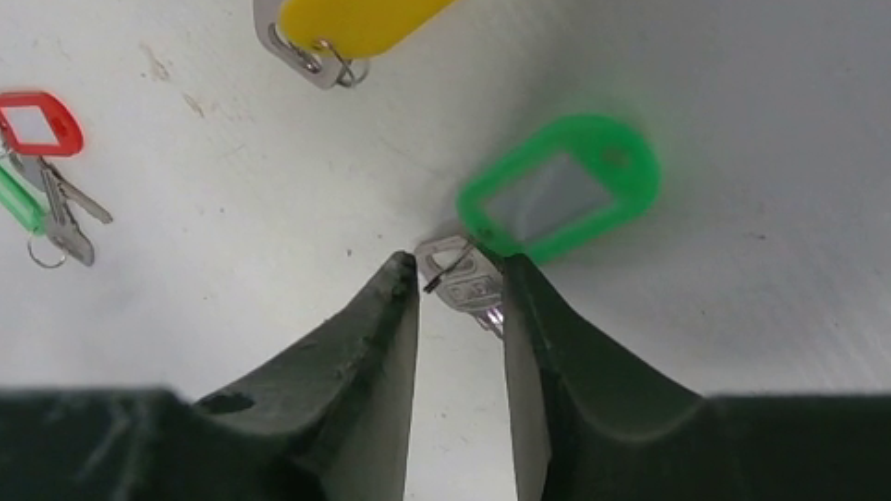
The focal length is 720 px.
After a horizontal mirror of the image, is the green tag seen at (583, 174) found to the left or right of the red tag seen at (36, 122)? left
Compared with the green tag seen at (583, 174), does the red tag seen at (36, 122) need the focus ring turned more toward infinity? yes
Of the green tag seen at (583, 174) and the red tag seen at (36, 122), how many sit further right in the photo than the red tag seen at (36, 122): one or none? one
